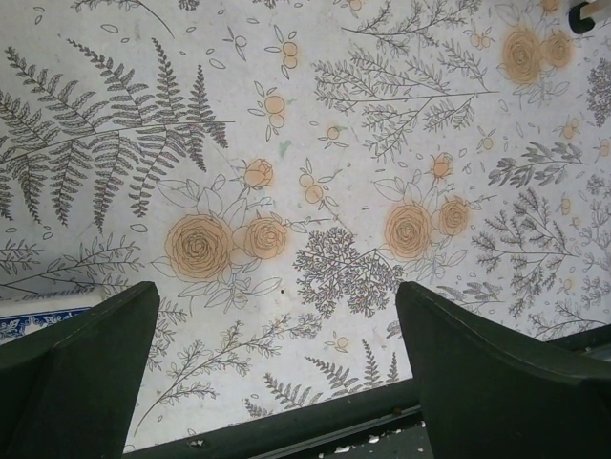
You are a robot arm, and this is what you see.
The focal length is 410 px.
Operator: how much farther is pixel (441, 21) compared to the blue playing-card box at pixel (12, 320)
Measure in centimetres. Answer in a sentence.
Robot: I'd say 11.2 cm.
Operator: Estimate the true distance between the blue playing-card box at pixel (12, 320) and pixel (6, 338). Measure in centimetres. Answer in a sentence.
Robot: I'd say 0.9 cm.
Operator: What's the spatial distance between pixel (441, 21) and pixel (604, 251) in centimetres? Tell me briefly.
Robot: Looks like 25.3 cm.
